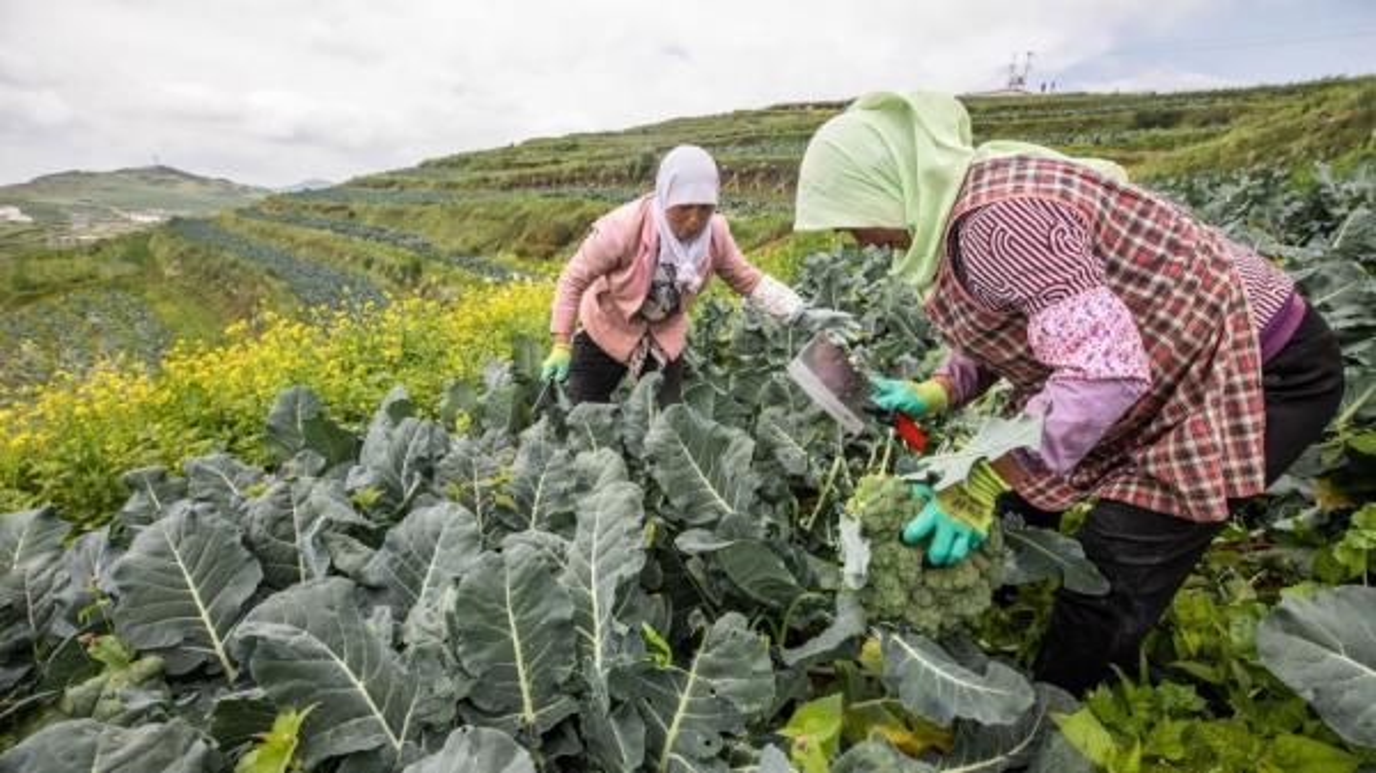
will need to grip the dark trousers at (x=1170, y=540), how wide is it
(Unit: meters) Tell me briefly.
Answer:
Approximately 0.34 m.
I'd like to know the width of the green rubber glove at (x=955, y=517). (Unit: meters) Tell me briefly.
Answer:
Around 0.13 m, I'd say.
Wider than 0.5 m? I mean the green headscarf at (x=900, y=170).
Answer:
no
